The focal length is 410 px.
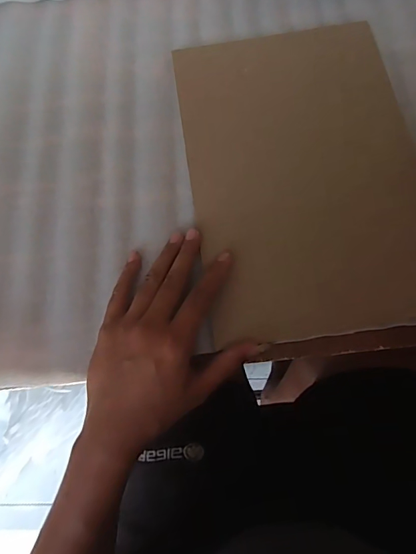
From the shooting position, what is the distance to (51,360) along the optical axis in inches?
15.28

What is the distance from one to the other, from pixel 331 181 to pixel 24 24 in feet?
1.406

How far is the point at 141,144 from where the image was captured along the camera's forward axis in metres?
0.429

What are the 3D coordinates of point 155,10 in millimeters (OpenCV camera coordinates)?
(-66, -339, 477)

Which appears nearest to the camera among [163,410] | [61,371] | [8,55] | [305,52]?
[163,410]

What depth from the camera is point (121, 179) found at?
0.421 metres

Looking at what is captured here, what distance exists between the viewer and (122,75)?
17.89 inches

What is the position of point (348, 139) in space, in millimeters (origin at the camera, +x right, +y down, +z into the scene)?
(146, -146, 404)

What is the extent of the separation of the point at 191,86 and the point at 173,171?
0.106 metres

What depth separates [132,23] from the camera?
0.475 meters

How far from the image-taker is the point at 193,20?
46.8cm

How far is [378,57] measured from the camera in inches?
16.96

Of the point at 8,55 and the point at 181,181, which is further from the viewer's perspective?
the point at 8,55

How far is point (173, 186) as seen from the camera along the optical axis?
0.416 meters

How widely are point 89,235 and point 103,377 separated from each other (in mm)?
136

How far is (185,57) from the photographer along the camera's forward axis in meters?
0.449

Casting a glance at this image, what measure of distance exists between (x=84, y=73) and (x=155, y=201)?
0.627 ft

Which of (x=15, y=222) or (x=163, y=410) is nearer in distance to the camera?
(x=163, y=410)

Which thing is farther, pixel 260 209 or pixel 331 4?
pixel 331 4

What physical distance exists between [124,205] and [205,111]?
0.135m

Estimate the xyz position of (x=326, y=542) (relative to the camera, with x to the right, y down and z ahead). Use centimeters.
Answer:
(10.7, 23.2, 39.9)

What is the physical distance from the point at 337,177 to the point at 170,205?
17.3 centimetres

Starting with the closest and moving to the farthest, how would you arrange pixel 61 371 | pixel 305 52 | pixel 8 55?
pixel 61 371 → pixel 305 52 → pixel 8 55
